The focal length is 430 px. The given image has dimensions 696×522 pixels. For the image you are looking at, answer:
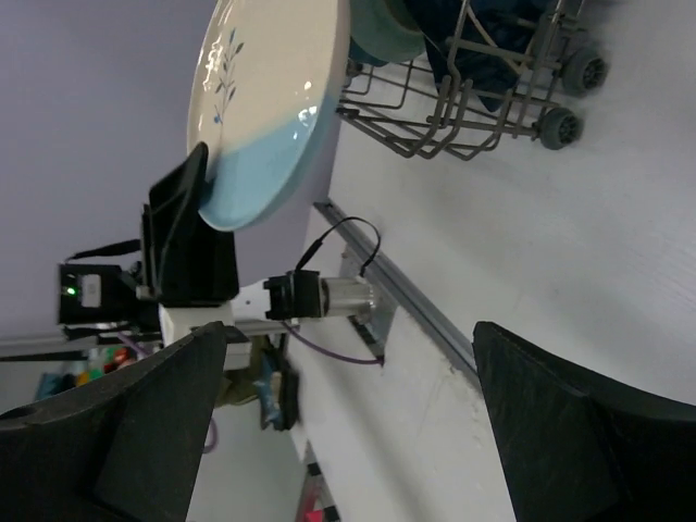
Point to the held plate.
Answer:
(268, 99)

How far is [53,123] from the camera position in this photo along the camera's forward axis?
0.678m

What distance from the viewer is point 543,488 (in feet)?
0.312

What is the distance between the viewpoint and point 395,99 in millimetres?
638

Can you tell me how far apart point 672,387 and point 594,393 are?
302 millimetres

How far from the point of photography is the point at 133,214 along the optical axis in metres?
0.796

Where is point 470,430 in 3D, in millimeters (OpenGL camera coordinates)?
(137, -195, -499)

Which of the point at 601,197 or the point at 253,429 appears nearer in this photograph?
the point at 601,197

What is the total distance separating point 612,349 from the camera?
1.144 feet

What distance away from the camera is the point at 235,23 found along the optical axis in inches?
12.55

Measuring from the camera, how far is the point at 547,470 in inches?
3.66

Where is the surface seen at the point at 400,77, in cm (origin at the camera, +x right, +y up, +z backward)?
(6.9, 27.0, -61.9)

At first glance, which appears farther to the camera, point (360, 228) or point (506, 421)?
point (360, 228)

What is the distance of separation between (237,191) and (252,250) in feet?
2.223

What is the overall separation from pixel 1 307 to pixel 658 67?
3.365 ft

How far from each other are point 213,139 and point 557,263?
32.0 cm

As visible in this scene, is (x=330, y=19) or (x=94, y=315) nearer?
(x=330, y=19)

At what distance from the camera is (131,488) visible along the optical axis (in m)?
0.085
